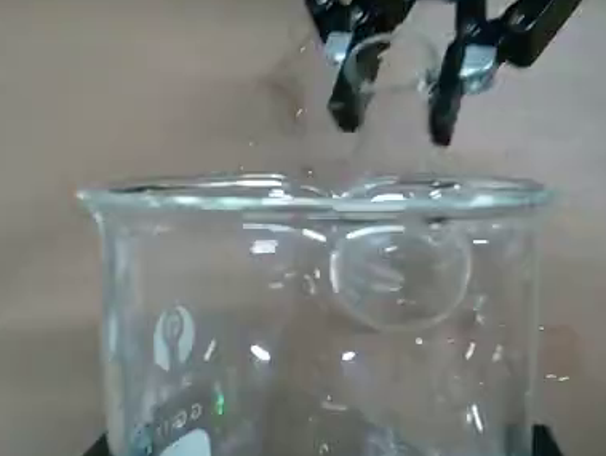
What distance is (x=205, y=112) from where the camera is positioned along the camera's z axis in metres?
0.493

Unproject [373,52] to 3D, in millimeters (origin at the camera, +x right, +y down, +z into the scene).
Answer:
(33, -83, 291)

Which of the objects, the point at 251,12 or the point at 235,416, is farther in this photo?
the point at 251,12

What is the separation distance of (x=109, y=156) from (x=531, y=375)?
334 mm

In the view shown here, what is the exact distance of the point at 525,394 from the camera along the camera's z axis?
0.276 m

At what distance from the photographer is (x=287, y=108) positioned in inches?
19.40

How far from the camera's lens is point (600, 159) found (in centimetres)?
44.3

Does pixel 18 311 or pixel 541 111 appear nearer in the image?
pixel 18 311

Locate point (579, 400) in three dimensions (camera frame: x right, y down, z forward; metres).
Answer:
(0.157, 0.099, 0.338)

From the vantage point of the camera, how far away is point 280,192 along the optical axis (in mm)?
404

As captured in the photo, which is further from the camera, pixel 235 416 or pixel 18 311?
pixel 18 311

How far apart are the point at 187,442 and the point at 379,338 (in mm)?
88

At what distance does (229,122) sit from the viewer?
486mm

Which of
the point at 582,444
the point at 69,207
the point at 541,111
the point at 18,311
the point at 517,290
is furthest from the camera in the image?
the point at 541,111

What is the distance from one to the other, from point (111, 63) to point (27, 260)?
0.197m

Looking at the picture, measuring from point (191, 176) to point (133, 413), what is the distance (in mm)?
273

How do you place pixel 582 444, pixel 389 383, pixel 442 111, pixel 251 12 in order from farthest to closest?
pixel 251 12 → pixel 582 444 → pixel 442 111 → pixel 389 383

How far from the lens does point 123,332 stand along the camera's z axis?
0.216 m

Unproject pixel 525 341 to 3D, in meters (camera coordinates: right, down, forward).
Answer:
(0.107, 0.055, 0.289)

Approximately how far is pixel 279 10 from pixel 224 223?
0.391 meters

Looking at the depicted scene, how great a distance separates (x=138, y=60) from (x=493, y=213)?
371 mm

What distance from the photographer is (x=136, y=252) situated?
0.761 feet

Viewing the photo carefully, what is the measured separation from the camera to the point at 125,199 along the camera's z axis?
0.230m
